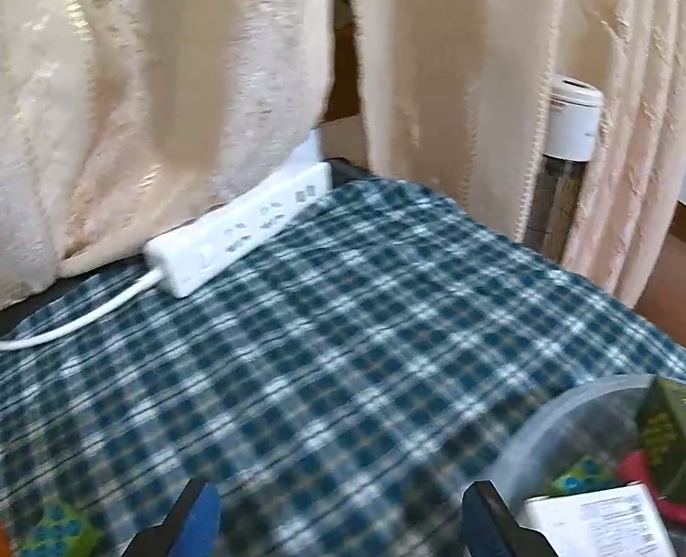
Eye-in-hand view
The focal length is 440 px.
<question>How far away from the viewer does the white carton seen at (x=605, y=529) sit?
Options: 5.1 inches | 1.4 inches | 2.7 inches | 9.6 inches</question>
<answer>5.1 inches</answer>
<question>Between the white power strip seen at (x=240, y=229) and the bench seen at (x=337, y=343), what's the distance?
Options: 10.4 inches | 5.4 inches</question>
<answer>5.4 inches</answer>
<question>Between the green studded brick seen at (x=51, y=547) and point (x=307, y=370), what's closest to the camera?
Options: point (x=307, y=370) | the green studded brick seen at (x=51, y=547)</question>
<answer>the green studded brick seen at (x=51, y=547)</answer>
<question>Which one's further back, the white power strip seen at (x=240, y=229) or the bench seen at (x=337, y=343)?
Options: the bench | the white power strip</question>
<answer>the white power strip</answer>
